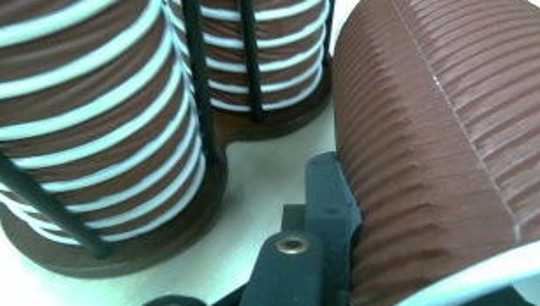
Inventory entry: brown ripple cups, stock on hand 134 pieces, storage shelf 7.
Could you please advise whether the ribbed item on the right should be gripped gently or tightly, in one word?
Gently
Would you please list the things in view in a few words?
Brown ribbed cup, white-rimmed brown stacks, black rods, black gripper
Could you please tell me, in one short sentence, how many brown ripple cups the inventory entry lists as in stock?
The entry lists 134 pieces in stock.
Which object, pixel x=220, y=287 or pixel x=370, y=196, has more distance to the camera?
pixel x=220, y=287
Say the depth of the cup at x=502, y=125. A rough figure will do.
7 centimetres
Say the depth of pixel x=322, y=50. A rough figure will do.
23 centimetres
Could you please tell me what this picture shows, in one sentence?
A black gripper is beside a brown ribbed cup on the right, with brown, white-rimmed stacks held between black rods on the left.
Depth ordering question: pixel x=2, y=108 in front of pixel x=352, y=296 relative to the camera? Yes or no?
no
